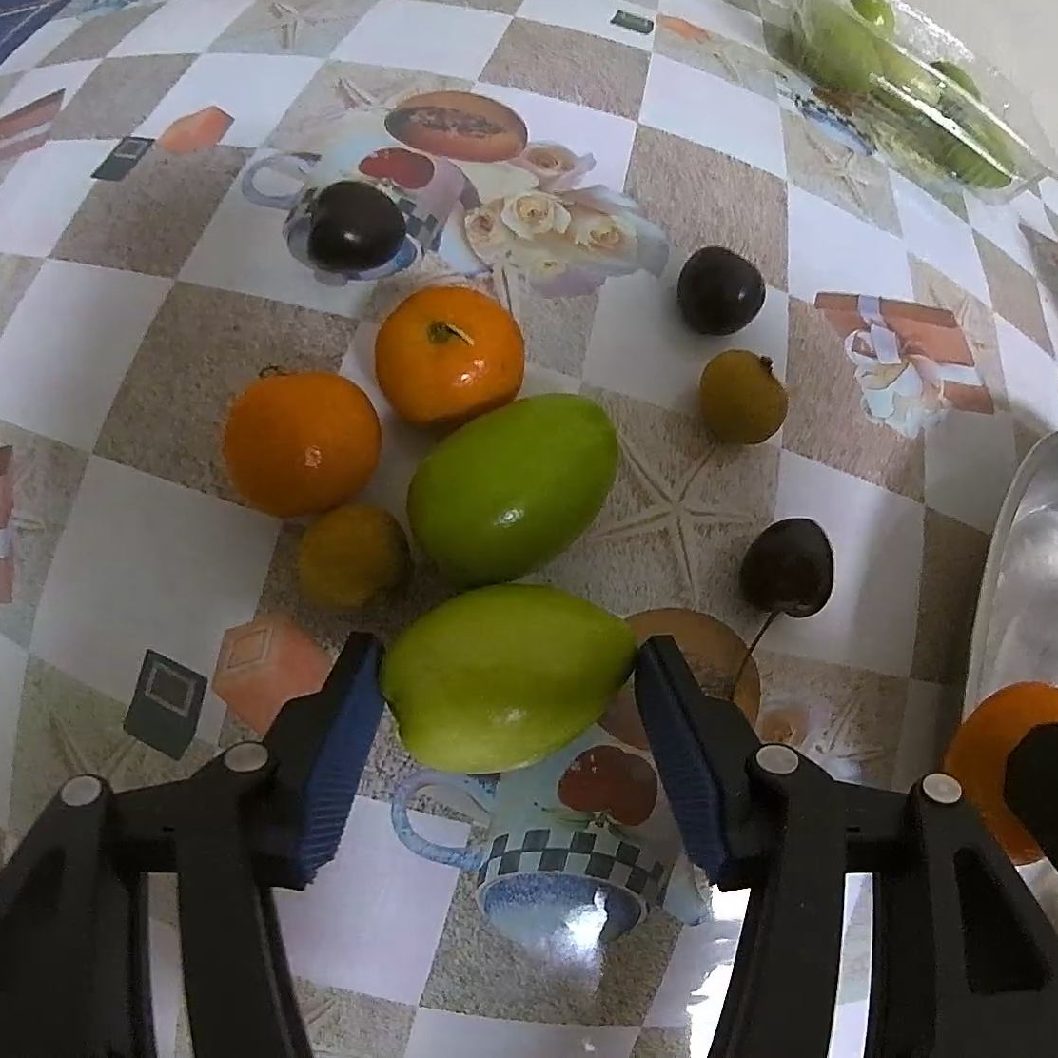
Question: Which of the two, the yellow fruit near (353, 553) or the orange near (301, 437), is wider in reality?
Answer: the orange

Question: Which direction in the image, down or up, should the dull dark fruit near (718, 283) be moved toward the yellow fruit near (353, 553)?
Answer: down

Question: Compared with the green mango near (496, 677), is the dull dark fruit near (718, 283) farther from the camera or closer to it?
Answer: farther

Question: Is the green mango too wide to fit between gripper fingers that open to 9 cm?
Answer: no

